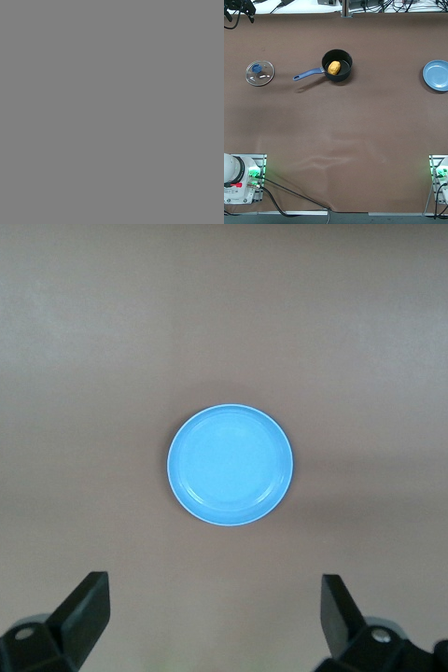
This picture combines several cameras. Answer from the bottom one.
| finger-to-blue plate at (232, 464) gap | 42.4 centimetres. |
